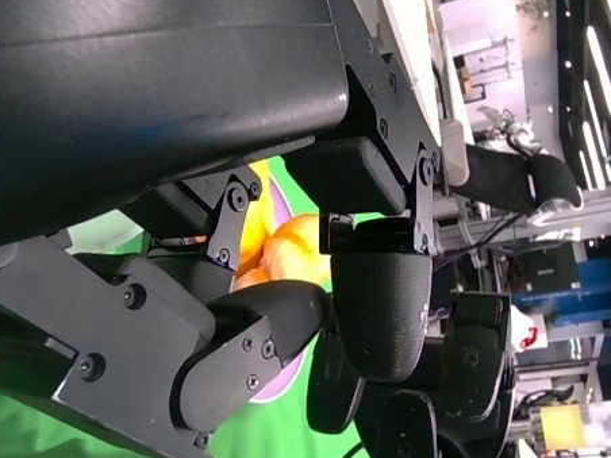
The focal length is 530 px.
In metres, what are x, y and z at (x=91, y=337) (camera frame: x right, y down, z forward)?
(-0.030, 0.015, 0.078)

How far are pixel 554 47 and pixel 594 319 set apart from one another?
118.75 inches

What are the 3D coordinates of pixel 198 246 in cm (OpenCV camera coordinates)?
(-2.7, 0.5, 13.8)

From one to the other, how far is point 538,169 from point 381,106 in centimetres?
224.9

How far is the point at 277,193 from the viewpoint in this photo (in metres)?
0.47

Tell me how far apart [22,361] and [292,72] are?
0.184 ft

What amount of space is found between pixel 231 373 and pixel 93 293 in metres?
0.03

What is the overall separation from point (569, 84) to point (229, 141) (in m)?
6.41

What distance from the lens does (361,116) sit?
0.11 metres

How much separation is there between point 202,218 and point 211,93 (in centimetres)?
7.2

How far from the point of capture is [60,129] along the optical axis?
0.179 ft

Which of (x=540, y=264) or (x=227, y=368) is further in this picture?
(x=540, y=264)

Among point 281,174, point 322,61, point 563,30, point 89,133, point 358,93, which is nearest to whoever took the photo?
point 89,133

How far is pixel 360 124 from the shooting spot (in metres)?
0.11

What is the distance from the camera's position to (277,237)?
0.36 m

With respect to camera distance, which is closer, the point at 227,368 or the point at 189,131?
the point at 189,131

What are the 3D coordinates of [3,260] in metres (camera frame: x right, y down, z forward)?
(-0.035, 0.004, 0.065)

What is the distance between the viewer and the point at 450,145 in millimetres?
1974

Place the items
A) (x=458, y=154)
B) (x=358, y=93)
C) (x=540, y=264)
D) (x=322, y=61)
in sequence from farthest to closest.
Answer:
(x=540, y=264) > (x=458, y=154) > (x=358, y=93) > (x=322, y=61)

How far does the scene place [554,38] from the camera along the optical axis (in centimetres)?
548.8

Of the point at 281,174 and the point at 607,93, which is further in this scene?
the point at 607,93

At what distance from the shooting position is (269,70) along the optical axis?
0.241 ft

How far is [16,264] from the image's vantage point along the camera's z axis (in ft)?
0.22
